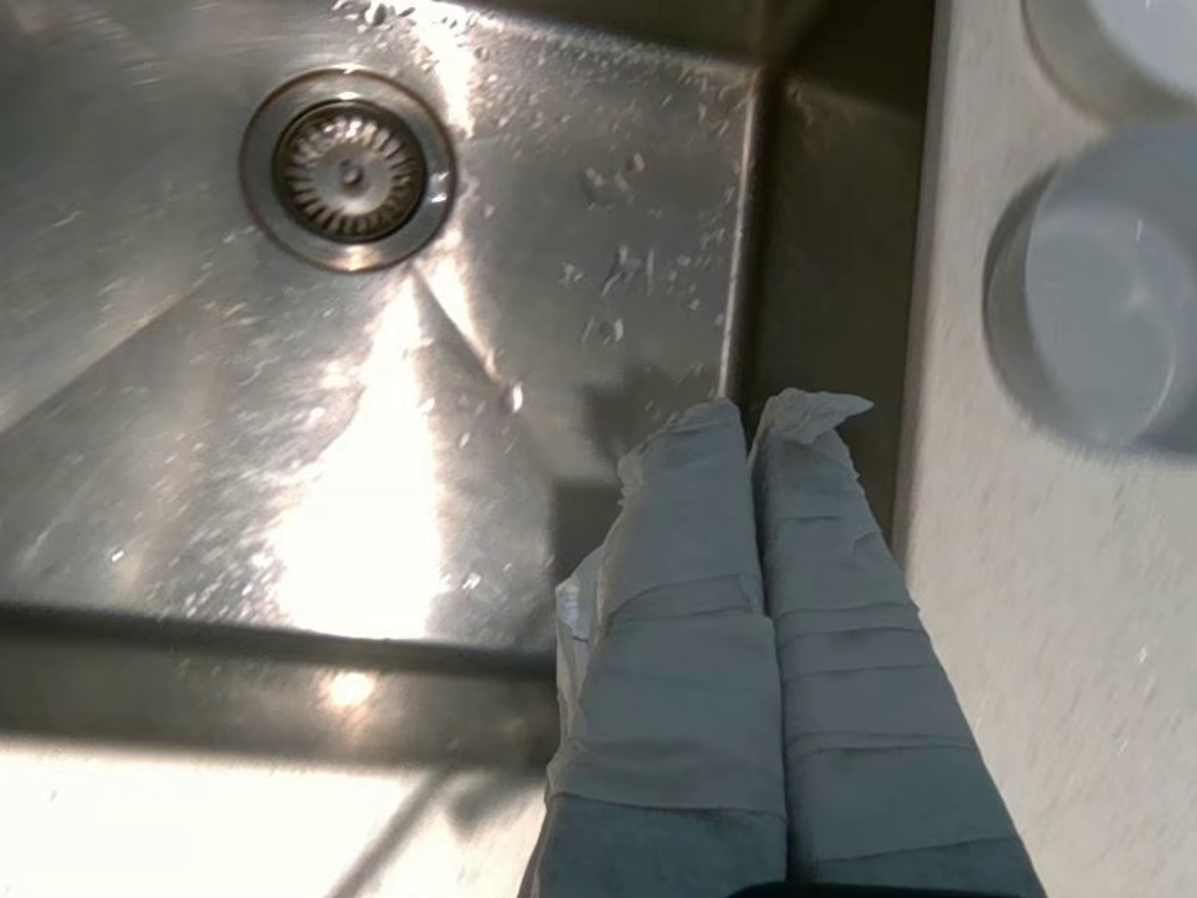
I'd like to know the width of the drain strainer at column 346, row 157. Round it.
Approximately 5 inches.

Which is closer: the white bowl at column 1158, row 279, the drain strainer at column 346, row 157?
The white bowl.

